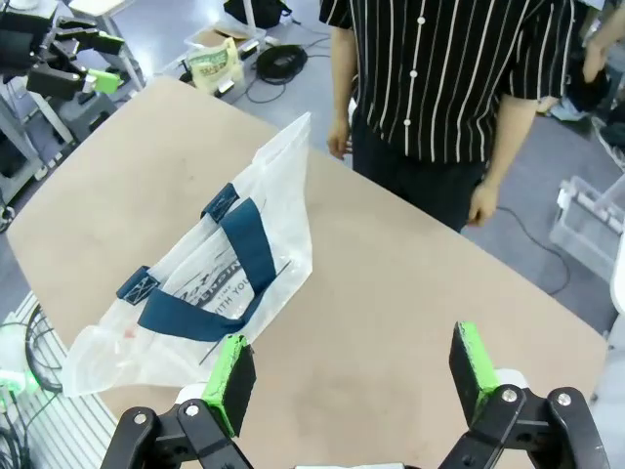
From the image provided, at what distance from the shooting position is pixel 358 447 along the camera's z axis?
0.45 meters

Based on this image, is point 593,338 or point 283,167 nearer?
point 283,167

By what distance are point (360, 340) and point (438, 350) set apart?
0.12m

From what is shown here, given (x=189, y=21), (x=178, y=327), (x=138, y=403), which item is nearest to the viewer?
(x=178, y=327)

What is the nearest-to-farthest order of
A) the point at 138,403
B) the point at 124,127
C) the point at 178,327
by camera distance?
the point at 178,327 < the point at 138,403 < the point at 124,127

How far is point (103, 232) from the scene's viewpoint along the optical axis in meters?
0.61

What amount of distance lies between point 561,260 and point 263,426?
160.9cm

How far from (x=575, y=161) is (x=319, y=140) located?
1.55 metres

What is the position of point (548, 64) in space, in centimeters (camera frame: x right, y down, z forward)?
(36.9, -27.7, 41.5)

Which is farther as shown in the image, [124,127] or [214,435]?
[124,127]

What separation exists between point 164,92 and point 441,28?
2.152 feet

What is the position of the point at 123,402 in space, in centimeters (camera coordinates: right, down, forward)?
(-31.0, 26.1, 47.6)

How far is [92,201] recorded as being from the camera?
0.64m

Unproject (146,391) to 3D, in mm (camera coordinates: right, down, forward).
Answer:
(-265, 238, 484)

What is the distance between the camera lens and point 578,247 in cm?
137.9

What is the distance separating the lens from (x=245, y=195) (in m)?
0.34

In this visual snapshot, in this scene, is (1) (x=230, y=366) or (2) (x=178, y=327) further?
(2) (x=178, y=327)

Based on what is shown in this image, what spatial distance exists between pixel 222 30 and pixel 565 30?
2395 millimetres

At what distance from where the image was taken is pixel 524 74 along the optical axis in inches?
17.89

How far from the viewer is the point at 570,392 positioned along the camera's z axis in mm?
71

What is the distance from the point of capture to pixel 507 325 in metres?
0.51

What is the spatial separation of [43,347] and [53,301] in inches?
8.56

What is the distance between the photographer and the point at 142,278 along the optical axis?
0.987 ft
